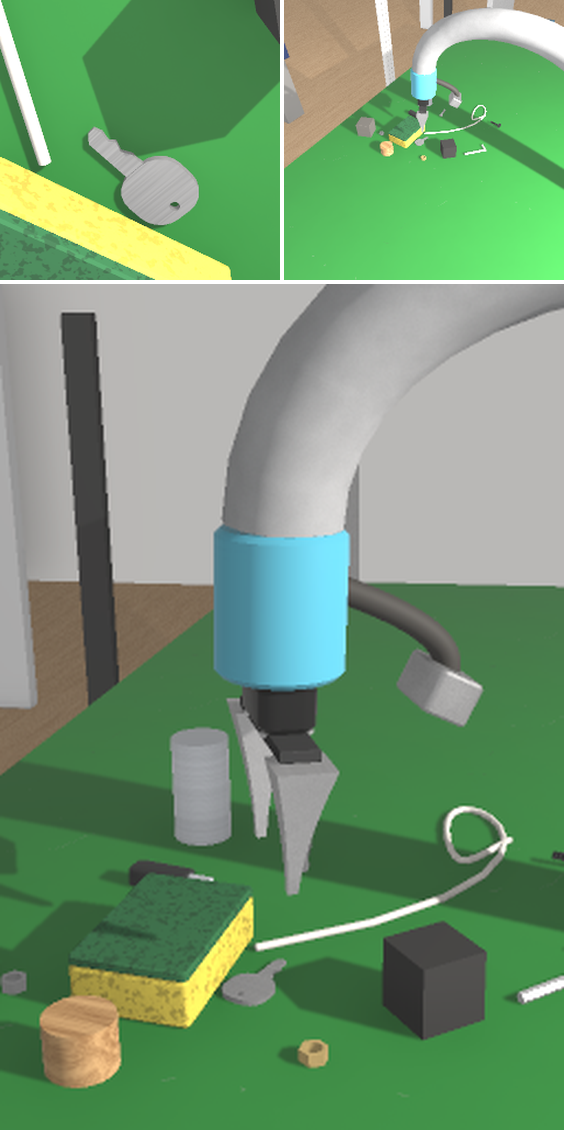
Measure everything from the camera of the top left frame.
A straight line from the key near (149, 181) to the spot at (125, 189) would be 0.4 inches long.
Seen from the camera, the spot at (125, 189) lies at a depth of 6.9 inches.
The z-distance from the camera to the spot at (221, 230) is 7.3 inches.
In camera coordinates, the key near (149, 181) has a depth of 6.8 inches.
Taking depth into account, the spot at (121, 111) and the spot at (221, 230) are 2.5 inches apart.
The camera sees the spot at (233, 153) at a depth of 6.7 inches.
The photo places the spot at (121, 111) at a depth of 6.5 inches.
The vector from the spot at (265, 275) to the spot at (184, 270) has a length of 1.6 inches.
